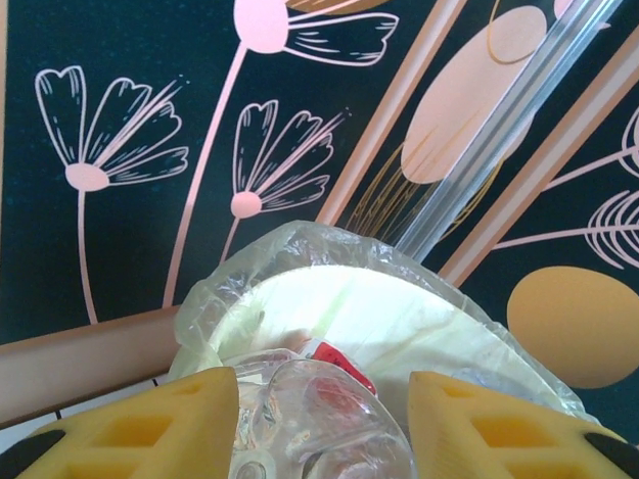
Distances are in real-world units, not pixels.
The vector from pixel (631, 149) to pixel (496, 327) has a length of 38.4 cm.
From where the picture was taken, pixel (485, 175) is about 62.8 cm away.
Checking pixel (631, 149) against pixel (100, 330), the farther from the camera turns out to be pixel (631, 149).
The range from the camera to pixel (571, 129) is 55.2 cm.
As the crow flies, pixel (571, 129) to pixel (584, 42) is 10.9 cm.
